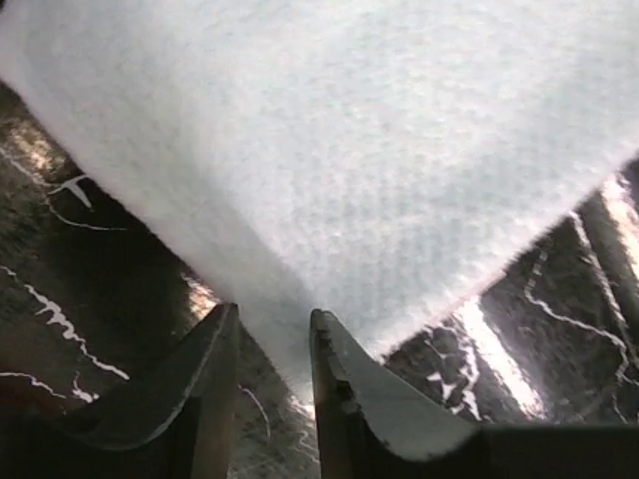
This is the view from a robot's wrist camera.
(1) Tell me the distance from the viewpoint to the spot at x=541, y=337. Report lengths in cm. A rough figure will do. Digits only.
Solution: 22
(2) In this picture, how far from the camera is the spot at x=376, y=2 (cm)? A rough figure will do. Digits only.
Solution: 14
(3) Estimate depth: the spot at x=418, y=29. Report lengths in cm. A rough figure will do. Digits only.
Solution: 14
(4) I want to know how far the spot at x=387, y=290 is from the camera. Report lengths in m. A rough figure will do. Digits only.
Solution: 0.16
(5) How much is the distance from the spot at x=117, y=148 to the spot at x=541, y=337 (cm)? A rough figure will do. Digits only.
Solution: 16
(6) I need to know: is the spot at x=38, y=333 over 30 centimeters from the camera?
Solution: No.
